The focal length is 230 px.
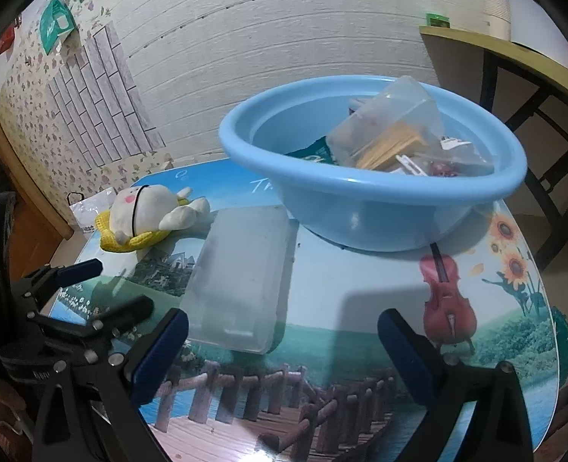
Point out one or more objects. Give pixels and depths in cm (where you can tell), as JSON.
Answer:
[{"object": "blue basin", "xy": [361, 210], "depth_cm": 12.0}, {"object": "clear container", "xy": [388, 131]}, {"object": "picture-printed table", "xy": [361, 290], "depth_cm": 15.4}, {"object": "frosted plastic box", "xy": [244, 275], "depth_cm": 17.1}]

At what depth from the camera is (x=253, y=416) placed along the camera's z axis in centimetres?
10.6

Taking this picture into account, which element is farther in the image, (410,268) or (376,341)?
(410,268)

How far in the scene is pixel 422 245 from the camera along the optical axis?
0.496 feet

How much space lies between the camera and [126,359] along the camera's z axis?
2.37 inches

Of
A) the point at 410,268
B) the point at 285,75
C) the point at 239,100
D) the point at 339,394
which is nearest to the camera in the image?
the point at 339,394

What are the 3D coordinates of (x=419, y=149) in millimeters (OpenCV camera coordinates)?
(106, -65, 152)

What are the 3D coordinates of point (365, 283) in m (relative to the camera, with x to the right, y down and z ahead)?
(0.059, 0.037, 0.157)

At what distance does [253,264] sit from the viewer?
17.8 cm

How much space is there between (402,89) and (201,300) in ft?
0.689

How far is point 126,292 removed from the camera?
19.1 centimetres

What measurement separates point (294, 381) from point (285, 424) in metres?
0.029

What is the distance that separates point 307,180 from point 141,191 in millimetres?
190

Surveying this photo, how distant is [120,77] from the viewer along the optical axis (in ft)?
1.751

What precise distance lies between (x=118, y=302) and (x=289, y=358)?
182mm

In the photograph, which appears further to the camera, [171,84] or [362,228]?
[171,84]

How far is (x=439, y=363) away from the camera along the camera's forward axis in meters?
0.059

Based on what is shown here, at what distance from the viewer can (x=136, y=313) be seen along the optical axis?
0.132 m
